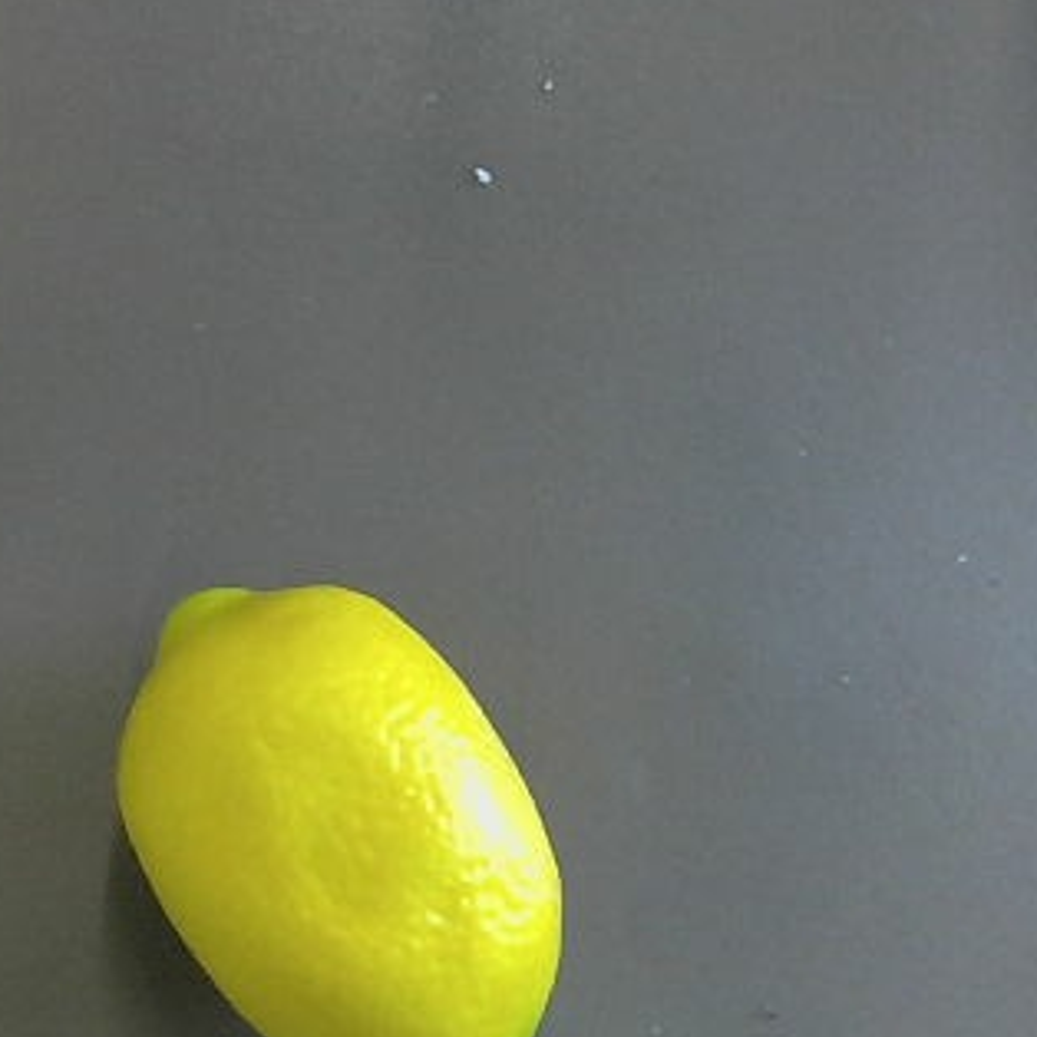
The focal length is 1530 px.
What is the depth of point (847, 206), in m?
0.311
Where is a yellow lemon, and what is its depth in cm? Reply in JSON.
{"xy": [341, 843], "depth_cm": 23.0}
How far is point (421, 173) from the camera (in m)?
0.309
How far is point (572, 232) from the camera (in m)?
0.309
